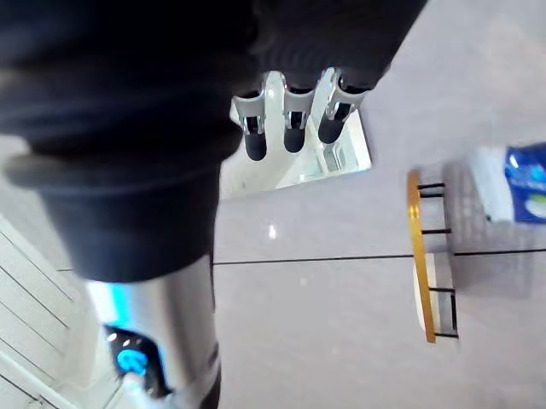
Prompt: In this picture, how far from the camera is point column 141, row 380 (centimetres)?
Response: around 7.7 cm

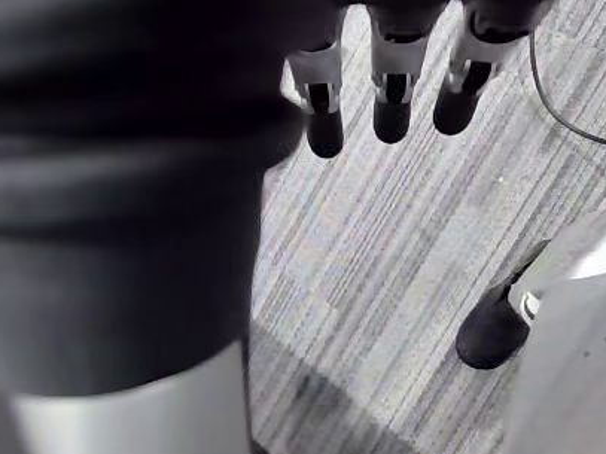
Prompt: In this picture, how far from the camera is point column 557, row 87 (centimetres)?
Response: around 61.4 cm

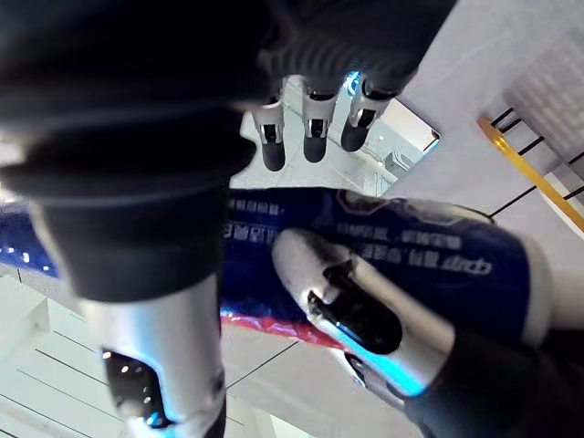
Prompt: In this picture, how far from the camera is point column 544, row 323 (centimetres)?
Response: around 7.2 cm

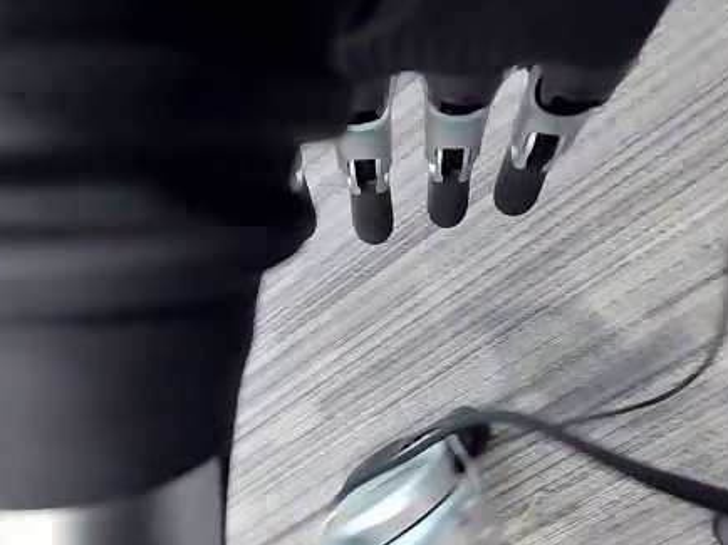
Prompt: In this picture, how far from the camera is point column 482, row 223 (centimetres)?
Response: around 68.0 cm

